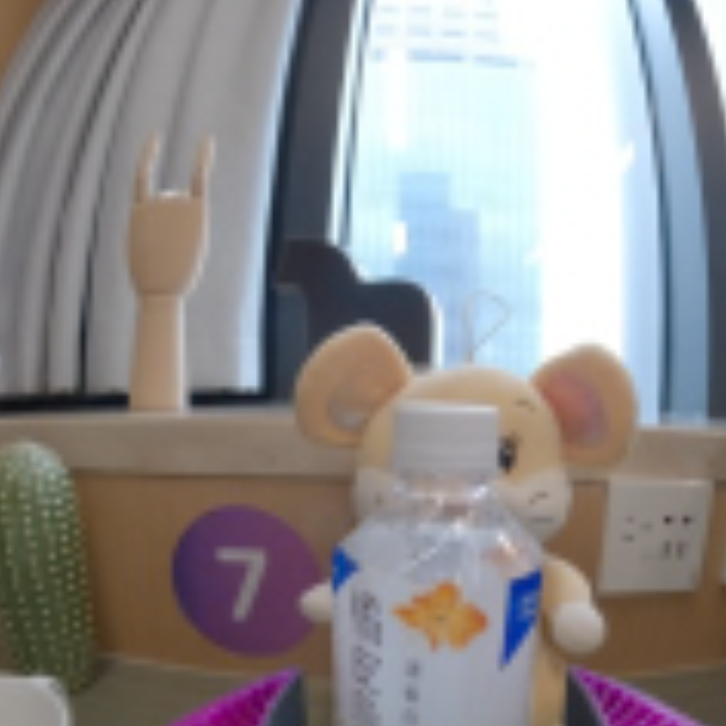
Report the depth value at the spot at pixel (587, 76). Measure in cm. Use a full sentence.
The z-distance from the camera to the spot at pixel (587, 76) is 104.4 centimeters.
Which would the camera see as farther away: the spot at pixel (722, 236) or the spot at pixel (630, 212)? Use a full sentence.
From the camera's viewpoint, the farther of the spot at pixel (722, 236) and the spot at pixel (630, 212) is the spot at pixel (630, 212).
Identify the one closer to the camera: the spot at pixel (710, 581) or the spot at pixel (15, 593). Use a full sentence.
The nearer to the camera, of the spot at pixel (710, 581) and the spot at pixel (15, 593), is the spot at pixel (15, 593).
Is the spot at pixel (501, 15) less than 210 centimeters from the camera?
yes
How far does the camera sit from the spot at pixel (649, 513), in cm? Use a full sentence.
The camera is separated from the spot at pixel (649, 513) by 33.8 centimeters.
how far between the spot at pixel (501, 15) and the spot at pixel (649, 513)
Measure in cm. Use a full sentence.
From the spot at pixel (501, 15) to the spot at pixel (649, 513) it is 119.4 centimeters.
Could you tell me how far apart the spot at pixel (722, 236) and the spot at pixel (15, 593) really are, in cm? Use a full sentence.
Measured point to point, the spot at pixel (722, 236) and the spot at pixel (15, 593) are 116.7 centimeters apart.
